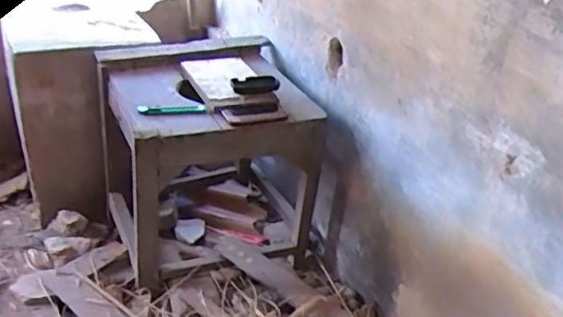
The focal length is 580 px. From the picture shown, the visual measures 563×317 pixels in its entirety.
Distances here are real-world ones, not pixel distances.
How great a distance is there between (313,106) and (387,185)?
0.891ft

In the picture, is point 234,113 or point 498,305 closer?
point 498,305

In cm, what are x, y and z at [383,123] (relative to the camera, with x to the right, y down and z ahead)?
(21.5, -7.5, 122.1)

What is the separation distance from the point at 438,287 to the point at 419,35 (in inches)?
19.64

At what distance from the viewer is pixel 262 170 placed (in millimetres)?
1746

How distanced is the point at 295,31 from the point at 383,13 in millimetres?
407

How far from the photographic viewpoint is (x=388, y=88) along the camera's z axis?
1.131 m

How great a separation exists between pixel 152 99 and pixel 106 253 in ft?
1.298

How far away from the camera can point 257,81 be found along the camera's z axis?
1309 mm

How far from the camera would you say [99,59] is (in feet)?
5.051

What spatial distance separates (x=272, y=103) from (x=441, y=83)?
1.493 feet

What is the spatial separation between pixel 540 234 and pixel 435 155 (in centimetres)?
24.6

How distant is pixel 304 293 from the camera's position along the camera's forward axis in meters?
1.307

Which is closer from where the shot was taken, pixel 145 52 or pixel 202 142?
pixel 202 142

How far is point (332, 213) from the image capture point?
1.461 meters

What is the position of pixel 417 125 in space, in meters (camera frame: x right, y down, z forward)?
(0.255, -0.062, 1.085)

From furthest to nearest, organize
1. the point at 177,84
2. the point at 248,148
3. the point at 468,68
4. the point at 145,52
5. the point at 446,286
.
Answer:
the point at 145,52 → the point at 177,84 → the point at 248,148 → the point at 446,286 → the point at 468,68

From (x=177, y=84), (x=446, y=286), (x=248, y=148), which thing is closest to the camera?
(x=446, y=286)

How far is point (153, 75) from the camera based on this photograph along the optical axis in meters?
1.425

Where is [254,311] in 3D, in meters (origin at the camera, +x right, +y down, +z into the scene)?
(-0.058, 0.331, 1.252)

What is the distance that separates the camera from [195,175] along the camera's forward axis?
1735 mm

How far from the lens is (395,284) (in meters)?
1.292

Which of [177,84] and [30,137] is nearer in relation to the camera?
[177,84]
